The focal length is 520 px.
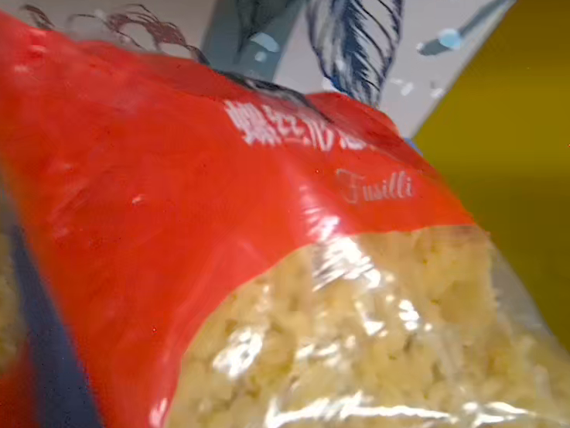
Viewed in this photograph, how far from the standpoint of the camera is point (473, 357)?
0.527 feet

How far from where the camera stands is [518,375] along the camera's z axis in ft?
0.53

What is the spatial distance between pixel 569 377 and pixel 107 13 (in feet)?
1.34

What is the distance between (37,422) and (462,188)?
300mm

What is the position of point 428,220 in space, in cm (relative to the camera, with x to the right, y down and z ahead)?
(4.0, 0.1, 17.2)

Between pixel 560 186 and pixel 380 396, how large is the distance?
0.21 m

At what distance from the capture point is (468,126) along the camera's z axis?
359 millimetres

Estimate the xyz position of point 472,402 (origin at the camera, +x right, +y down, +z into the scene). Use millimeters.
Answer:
(47, 46, 155)

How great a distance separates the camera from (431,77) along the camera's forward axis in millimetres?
608

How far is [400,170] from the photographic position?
175 mm

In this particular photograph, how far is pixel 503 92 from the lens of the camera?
1.118ft

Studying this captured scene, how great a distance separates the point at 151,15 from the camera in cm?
44.9

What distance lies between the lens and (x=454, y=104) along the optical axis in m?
0.37

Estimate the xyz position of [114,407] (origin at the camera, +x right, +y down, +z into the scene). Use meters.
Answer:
(-0.032, 0.034, 0.094)

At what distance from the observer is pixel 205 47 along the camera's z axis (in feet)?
1.60
